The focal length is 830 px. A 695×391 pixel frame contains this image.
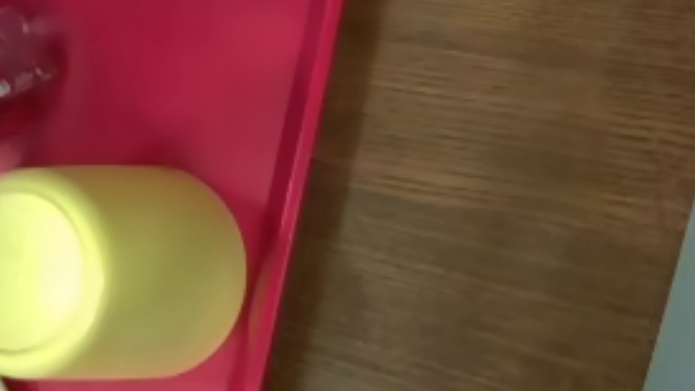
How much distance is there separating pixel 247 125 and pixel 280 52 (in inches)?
1.12

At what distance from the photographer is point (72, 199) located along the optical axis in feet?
0.696

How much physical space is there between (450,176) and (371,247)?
1.38 inches

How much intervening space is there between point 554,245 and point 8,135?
0.675 ft

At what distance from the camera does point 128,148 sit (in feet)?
0.982

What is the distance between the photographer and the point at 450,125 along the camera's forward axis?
0.906 ft

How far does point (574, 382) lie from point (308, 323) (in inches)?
3.41

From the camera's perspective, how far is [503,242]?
0.884 ft

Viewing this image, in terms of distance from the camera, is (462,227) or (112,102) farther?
(112,102)

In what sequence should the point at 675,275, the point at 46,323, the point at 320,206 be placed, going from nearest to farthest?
the point at 46,323, the point at 675,275, the point at 320,206

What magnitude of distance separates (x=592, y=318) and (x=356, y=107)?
10.2 cm

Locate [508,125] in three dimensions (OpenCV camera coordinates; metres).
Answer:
(0.051, -0.023, 0.272)

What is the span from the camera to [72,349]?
0.208 m

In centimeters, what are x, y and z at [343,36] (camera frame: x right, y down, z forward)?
(-0.2, -5.5, 28.7)

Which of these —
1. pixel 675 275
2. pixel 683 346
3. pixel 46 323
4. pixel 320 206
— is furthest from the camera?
pixel 320 206

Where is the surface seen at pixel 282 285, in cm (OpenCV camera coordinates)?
(-2.3, 3.1, 28.3)

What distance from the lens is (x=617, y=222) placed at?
0.861 feet

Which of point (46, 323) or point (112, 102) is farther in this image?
point (112, 102)

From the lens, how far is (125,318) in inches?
8.59

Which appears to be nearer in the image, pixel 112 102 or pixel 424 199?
pixel 424 199

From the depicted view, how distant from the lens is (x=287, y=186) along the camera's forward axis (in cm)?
28.3

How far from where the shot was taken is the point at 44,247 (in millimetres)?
209

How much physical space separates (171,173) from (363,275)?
0.075 metres
